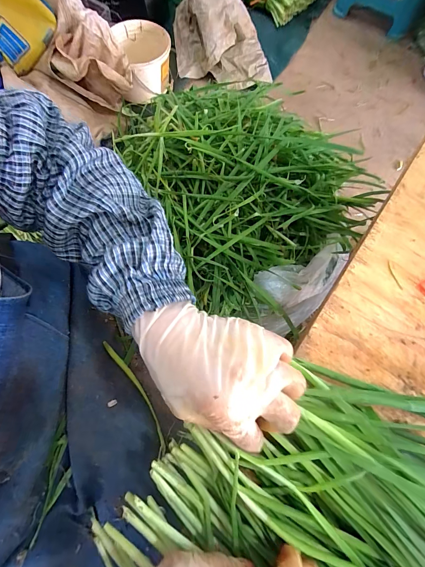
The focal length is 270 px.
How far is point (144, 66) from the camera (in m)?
0.798
